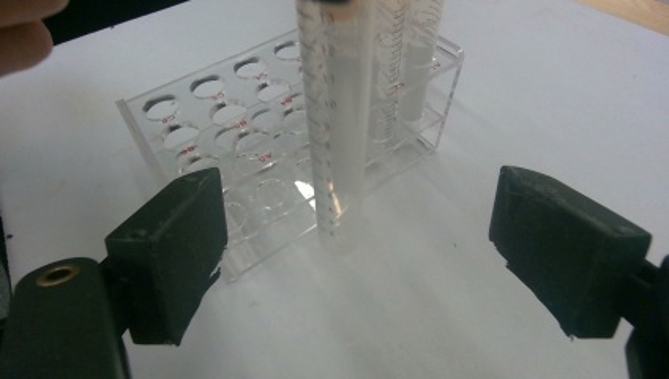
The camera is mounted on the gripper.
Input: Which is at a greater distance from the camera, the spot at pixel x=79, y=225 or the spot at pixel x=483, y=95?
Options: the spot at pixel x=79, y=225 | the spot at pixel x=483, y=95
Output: the spot at pixel x=483, y=95
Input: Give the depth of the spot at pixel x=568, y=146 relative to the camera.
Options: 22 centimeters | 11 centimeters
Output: 22 centimeters
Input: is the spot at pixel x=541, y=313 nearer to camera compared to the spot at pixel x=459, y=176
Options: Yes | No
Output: Yes
